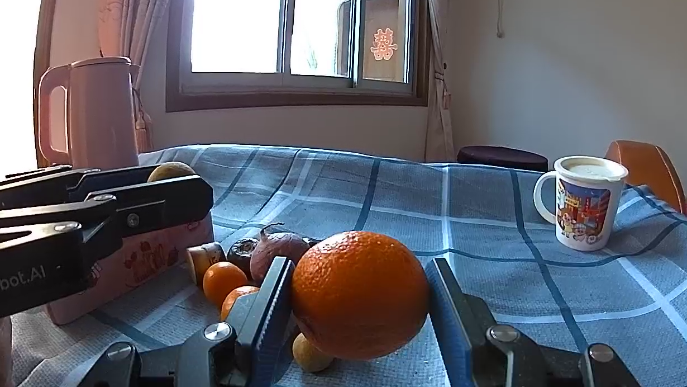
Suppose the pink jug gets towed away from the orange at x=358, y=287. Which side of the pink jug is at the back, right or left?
right

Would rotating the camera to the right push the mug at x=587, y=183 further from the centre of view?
no

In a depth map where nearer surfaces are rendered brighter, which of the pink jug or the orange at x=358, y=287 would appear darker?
the pink jug

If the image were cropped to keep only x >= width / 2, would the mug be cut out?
no

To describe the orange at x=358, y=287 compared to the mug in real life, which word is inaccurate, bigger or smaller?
bigger

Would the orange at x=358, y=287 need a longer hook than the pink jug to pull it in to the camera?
no

